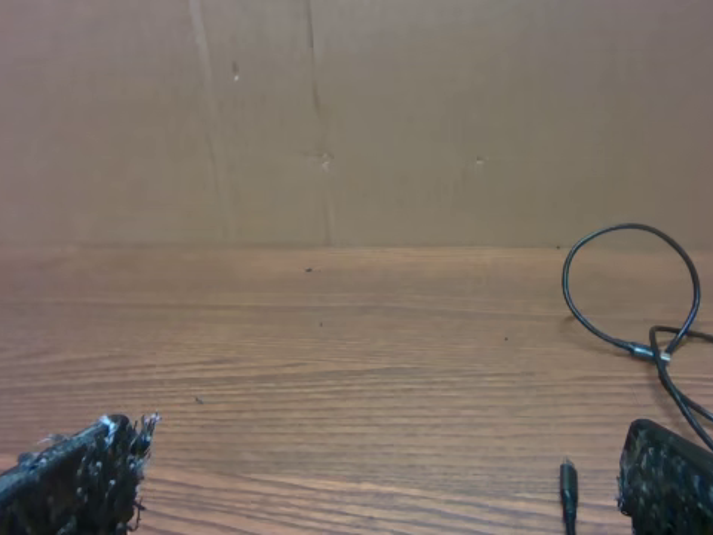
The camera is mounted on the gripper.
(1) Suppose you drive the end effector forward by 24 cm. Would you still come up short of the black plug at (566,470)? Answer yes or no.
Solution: no
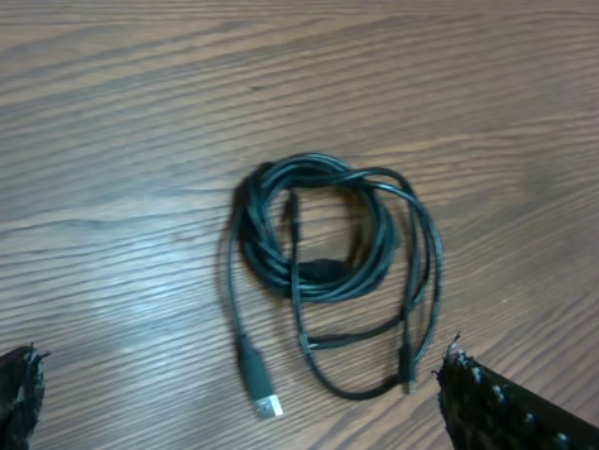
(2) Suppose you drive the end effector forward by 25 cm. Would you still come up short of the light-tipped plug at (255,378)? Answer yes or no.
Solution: no
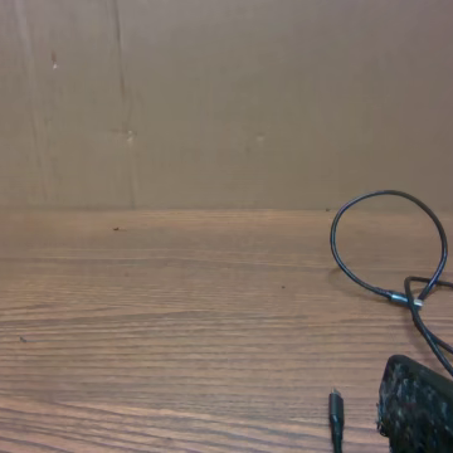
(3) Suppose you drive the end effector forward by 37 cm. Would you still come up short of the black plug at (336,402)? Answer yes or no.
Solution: no
